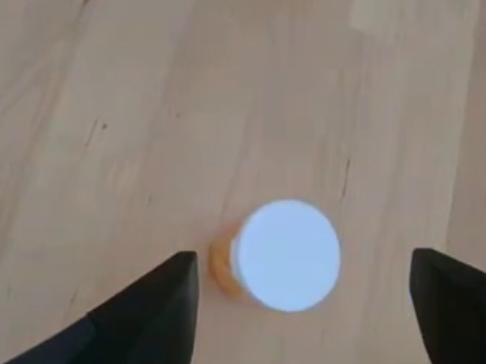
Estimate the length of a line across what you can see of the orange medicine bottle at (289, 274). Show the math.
Real size ≈ 4.5 cm
Opposite edges: (249, 216), (312, 307)
Size in pixels = sqrt((312 - 249)^2 + (307 - 216)^2) = 111 px
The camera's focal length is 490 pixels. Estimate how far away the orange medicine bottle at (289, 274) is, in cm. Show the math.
Depth = focal length * real size / size in pixels = 490 * 4.5 / 111 = 19.9 cm
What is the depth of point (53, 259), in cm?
23.1
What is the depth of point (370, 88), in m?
0.304
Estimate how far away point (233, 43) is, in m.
0.279
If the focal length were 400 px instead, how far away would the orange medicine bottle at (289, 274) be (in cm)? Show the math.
Depth = focal length * real size / size in pixels = 400 * 4.5 / 111 = 16.2 cm
